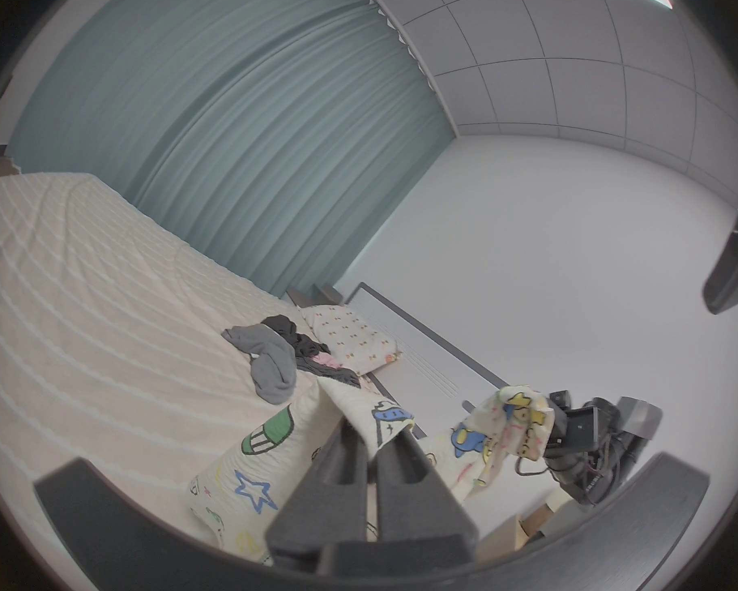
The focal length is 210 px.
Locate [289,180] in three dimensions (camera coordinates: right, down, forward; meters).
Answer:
(-0.578, -0.835, 1.354)

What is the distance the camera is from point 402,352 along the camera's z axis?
1.188 metres

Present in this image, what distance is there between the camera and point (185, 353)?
41.0cm

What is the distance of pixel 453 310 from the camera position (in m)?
1.155

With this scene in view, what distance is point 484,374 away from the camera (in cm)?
87.6

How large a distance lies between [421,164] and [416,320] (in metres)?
1.670

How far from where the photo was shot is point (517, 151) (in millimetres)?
1375

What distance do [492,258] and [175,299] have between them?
1525 mm

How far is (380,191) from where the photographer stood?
181.9 centimetres

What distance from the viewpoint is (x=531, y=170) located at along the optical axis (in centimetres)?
122.4

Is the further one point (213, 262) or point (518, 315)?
point (213, 262)

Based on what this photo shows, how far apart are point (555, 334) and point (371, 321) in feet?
3.562

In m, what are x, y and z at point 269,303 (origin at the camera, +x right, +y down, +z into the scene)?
(-0.596, 0.048, 1.182)

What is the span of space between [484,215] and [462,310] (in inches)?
29.48

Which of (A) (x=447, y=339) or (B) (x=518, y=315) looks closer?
(B) (x=518, y=315)

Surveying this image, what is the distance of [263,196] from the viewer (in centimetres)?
130.2

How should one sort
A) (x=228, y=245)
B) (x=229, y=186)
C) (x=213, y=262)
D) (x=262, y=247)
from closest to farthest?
(x=213, y=262), (x=229, y=186), (x=228, y=245), (x=262, y=247)

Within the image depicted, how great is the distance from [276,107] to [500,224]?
171.7 cm

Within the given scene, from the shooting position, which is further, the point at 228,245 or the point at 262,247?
the point at 262,247

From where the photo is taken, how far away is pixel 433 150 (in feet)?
6.293

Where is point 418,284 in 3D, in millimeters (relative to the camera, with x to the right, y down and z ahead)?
(333, -72, 1398)

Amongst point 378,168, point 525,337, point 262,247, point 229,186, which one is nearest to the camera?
point 525,337

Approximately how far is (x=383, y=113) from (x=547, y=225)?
157.6 centimetres
